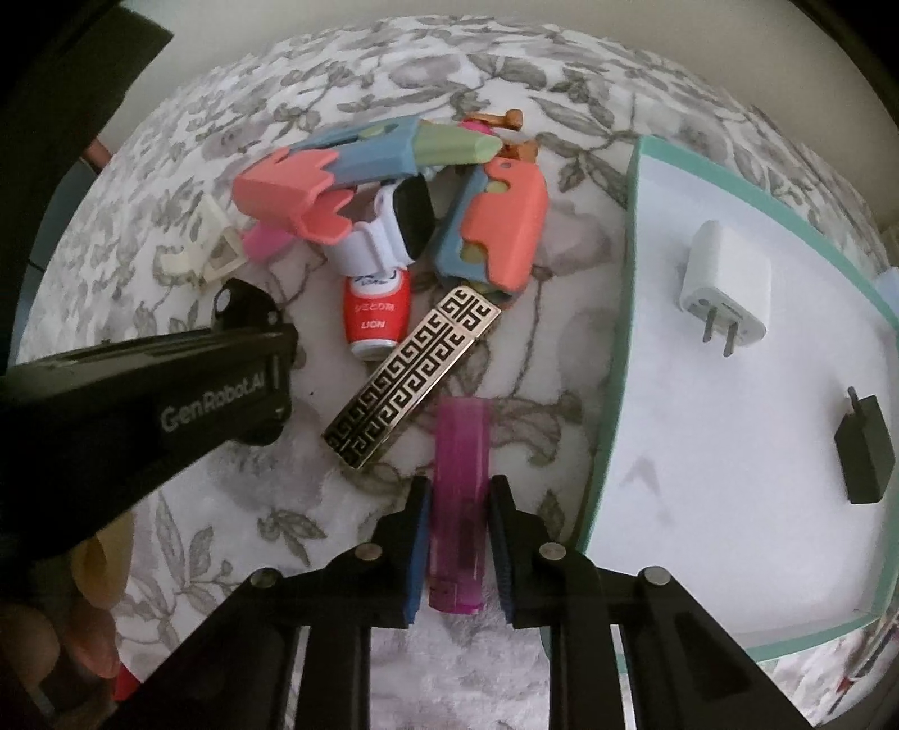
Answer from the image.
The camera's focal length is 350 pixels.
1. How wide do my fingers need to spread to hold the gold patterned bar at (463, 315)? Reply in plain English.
To grasp the gold patterned bar at (463, 315), the gripper must open about 0.8in.
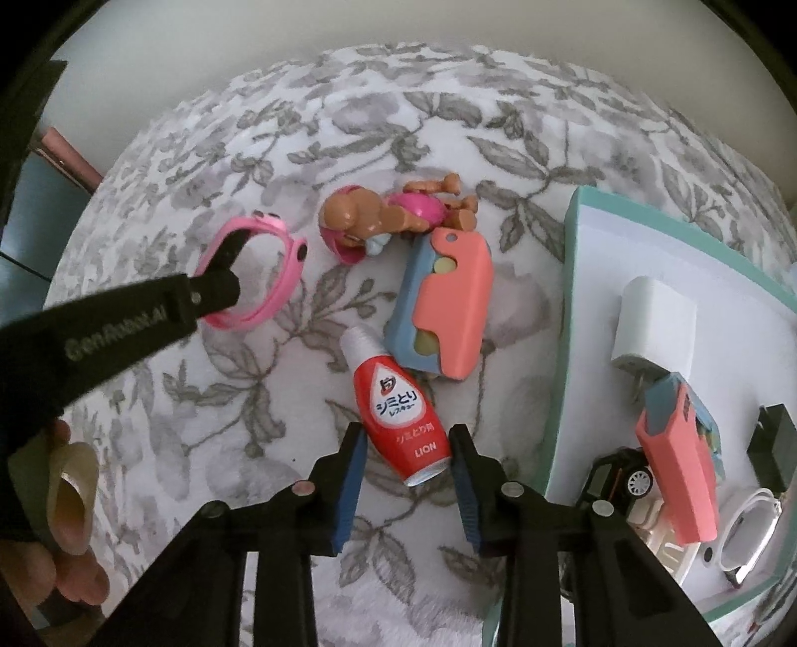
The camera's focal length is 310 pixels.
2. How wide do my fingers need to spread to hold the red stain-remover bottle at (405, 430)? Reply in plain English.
To grasp the red stain-remover bottle at (405, 430), the gripper must open about 1.0in.
